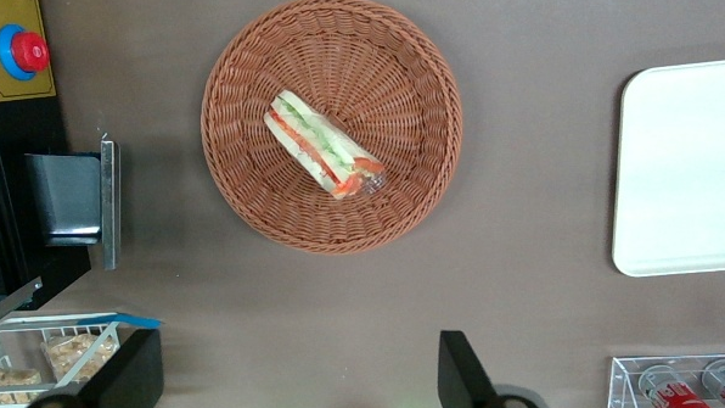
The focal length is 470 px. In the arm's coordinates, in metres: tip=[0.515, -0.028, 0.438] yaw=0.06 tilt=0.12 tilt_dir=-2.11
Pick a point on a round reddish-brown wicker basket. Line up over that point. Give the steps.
Round reddish-brown wicker basket: at (414, 59)
Going straight down, the gripper lands at: (346, 154)
Gap right in the picture ≈ 0.072 m
Gap up in the picture ≈ 0.092 m
Picture right, in the arm's axes = (cos(yaw), sin(yaw)) = (cos(0.06), sin(0.06)) = (0.998, 0.060)
Picture up, in the arm's axes = (-sin(yaw), cos(yaw)) = (-0.060, 0.998)
Move = gap right · picture right + gap up · picture up = 0.072 · (0.998, 0.060) + 0.092 · (-0.060, 0.998) = (0.066, 0.096) m
New position = tip + move = (0.515, -0.028) + (0.066, 0.096) = (0.581, 0.068) m
Length of the move = √(0.066² + 0.096²) = 0.116 m
Lined up before the move (within 0.02 m)? 0.116 ≥ 0.02, so no
